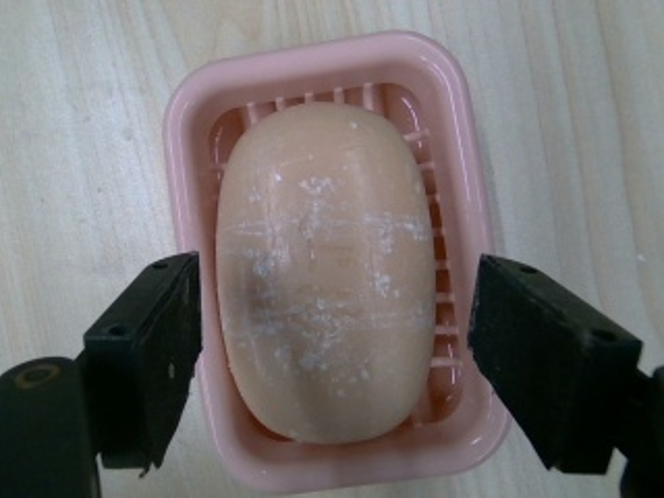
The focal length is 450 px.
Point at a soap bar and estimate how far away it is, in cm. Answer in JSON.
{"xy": [326, 283], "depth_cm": 10.9}
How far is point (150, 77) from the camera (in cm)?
15.6
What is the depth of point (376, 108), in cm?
12.6
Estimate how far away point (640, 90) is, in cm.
14.7
